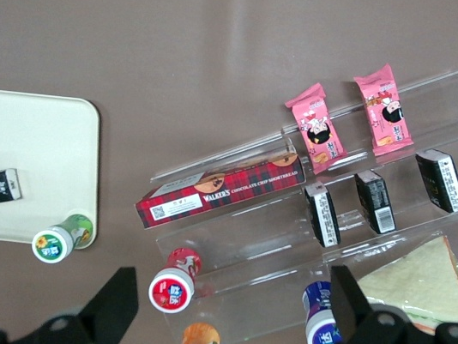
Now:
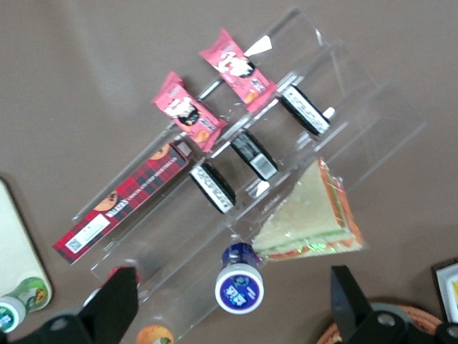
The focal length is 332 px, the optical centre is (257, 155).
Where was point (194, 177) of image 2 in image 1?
[314, 201]
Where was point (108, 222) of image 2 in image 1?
[201, 205]
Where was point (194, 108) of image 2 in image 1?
[327, 129]
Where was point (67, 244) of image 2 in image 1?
[151, 209]
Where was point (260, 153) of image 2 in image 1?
[387, 206]
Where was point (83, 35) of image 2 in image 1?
[241, 8]
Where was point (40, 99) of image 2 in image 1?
[170, 50]
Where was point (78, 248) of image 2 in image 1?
[160, 216]
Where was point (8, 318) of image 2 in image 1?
[55, 250]
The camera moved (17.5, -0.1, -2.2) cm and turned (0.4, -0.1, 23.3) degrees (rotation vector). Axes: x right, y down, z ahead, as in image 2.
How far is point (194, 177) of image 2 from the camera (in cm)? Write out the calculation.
In image 1: (314, 201)
Lens distortion: small
With the camera's turn undone = (314, 201) rotated by (-0.4, 0.1, -23.3) degrees = (329, 177)
Parallax in x = 329 - 194 = 135 px
Pixels from centre = 329 - 257 = 72 px
Depth = (focal length × move right - pixels from centre × move ahead) / parallax = (332 × 17.5 - 72 × (-2.2)) / 135 = (5810 - (-158.4)) / 135 = 5968.4 / 135 = 44.2 cm
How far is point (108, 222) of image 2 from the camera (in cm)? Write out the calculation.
In image 1: (201, 205)
Lens distortion: small
With the camera's turn undone = (201, 205) rotated by (-0.4, 0.1, -23.3) degrees = (226, 225)
Parallax in x = 226 - 108 = 118 px
Pixels from centre = 226 - 257 = -31 px
Depth = (focal length × move right - pixels from centre × move ahead) / parallax = (332 × 17.5 - (-31) × (-2.2)) / 118 = (5810 - 68.2) / 118 = 5741.8 / 118 = 48.7 cm
